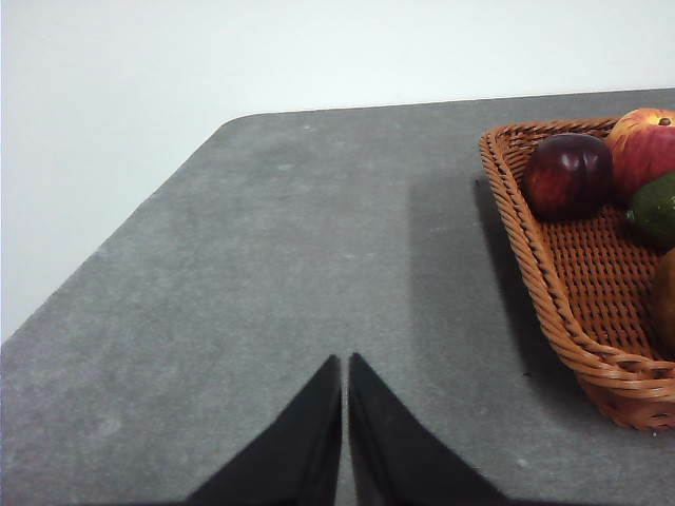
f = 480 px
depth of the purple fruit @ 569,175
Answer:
The purple fruit @ 569,175 sits about 0.339m away.
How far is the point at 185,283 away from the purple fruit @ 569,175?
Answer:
They're about 0.293m apart.
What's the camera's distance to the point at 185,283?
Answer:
That's 0.370m.
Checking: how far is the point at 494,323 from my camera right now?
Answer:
Its depth is about 0.299m.
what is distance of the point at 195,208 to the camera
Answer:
That's 0.482m.
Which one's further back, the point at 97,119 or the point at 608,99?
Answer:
The point at 97,119.
